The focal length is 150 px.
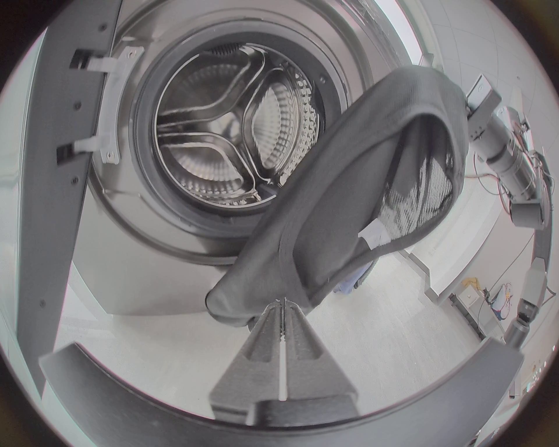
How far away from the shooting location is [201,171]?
429 mm

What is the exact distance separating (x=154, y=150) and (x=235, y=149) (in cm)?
30.5

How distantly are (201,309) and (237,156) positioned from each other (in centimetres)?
48.0

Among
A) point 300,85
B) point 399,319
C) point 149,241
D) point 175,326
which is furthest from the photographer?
point 399,319

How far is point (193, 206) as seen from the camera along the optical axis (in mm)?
243

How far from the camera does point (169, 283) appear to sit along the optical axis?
250mm

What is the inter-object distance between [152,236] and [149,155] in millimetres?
122

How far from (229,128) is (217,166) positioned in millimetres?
126

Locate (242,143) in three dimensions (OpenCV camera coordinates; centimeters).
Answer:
(-11.6, -25.0, 43.3)

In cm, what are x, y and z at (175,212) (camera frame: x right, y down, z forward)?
(-14.7, -1.4, 18.9)

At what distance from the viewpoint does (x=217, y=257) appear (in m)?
0.277

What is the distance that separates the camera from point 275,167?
560mm

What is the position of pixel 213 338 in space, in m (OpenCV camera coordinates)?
(-0.180, 0.318, 0.333)

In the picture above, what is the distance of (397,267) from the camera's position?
1405 millimetres

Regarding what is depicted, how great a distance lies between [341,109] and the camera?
203 mm

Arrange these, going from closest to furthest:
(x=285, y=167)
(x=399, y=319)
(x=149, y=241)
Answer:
(x=149, y=241) → (x=285, y=167) → (x=399, y=319)

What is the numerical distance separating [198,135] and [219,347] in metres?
0.590

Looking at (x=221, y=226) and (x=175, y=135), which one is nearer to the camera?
(x=221, y=226)

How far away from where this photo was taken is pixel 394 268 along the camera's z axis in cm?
134.9

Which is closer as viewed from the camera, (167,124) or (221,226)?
(221,226)

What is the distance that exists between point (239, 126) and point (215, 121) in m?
0.073

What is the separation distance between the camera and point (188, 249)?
23.6cm
